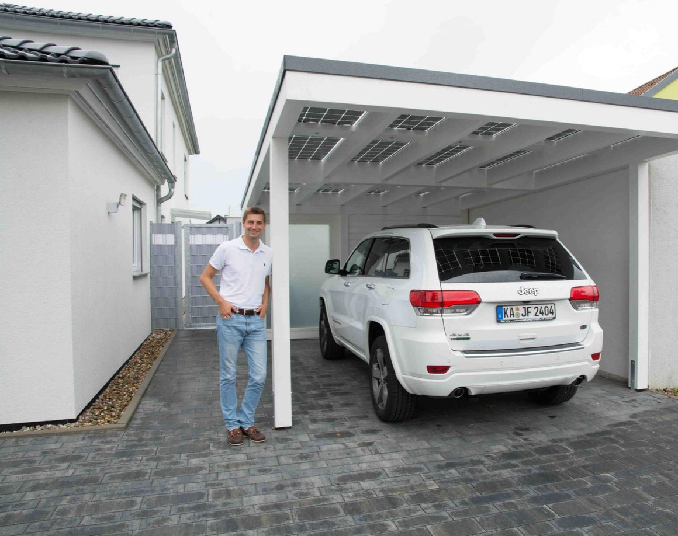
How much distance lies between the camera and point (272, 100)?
13.5ft

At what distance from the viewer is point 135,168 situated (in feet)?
25.1

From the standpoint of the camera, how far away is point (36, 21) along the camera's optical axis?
34.6ft

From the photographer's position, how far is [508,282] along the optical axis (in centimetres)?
371

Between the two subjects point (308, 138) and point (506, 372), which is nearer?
point (506, 372)

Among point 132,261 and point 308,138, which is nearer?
point 308,138

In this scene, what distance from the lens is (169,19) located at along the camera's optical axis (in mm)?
12008

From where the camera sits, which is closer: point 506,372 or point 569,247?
point 506,372

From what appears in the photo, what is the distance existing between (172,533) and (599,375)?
5.50 meters

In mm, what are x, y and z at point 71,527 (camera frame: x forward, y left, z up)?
(2662, 1546, -1502)

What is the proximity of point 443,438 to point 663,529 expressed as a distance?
164 cm

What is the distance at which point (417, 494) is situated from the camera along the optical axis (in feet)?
10.0

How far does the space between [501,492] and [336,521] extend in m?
1.15

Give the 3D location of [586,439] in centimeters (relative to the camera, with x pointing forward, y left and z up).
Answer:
(393, -211, -147)

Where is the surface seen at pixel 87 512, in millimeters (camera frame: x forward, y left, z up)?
(2816, 1536, -1496)

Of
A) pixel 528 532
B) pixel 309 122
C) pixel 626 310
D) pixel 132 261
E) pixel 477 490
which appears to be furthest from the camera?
pixel 132 261

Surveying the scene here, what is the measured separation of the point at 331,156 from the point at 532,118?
2.77 m

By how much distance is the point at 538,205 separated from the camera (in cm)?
692

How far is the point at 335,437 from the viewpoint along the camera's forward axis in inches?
157

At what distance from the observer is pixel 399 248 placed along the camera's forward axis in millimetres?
4461

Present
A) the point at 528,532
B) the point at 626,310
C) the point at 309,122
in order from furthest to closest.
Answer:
the point at 626,310
the point at 309,122
the point at 528,532

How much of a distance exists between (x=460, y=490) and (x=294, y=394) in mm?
2512

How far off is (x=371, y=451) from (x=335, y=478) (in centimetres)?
53
